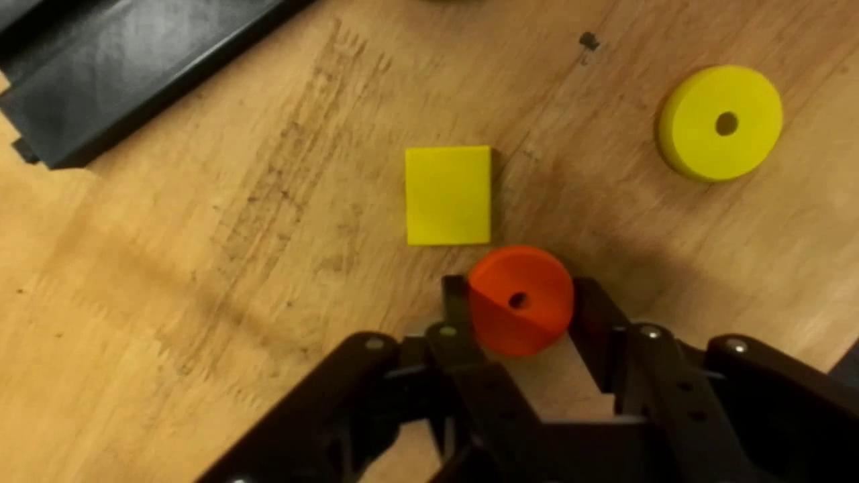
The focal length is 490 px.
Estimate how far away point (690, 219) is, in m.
0.174
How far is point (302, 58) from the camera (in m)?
0.159
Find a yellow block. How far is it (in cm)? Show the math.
Position in the image: (449, 195)
Endpoints: (448, 147), (448, 245)
Apparent span = 245 − 147 = 98 px
Real span ≈ 3.2 cm
Depth = focal length × real span ÷ apparent span = 490 × 3.2 ÷ 98 = 16.0 cm
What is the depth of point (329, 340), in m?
0.181
